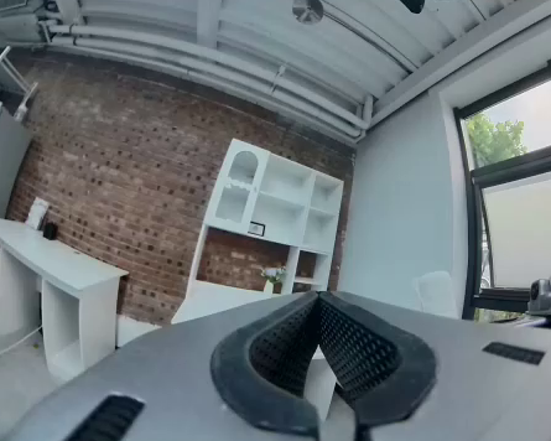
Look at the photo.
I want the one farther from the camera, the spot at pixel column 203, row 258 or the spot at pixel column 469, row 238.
The spot at pixel column 203, row 258
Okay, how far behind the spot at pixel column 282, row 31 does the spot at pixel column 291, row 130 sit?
Approximately 0.66 meters
